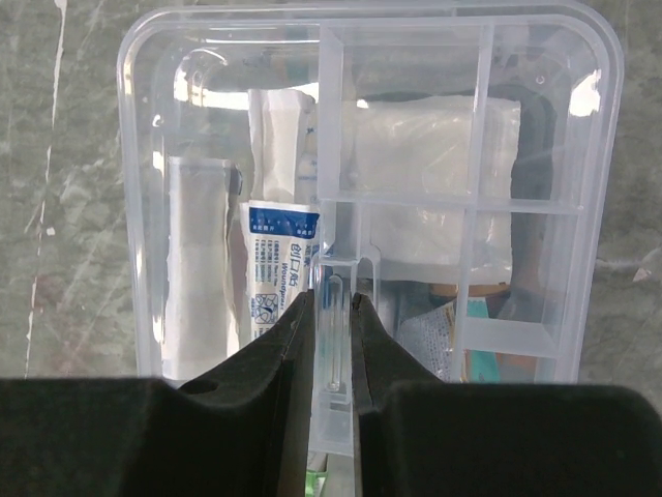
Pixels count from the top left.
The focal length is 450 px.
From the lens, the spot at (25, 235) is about 343 millimeters away.
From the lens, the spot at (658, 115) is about 241 millimeters away.
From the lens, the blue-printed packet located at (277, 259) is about 157 millimeters away.
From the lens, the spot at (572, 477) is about 28 millimeters away.
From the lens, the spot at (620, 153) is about 248 millimeters away.
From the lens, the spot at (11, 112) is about 334 millimeters away.
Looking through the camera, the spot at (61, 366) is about 349 millimeters away.
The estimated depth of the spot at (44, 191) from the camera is 335 millimeters.
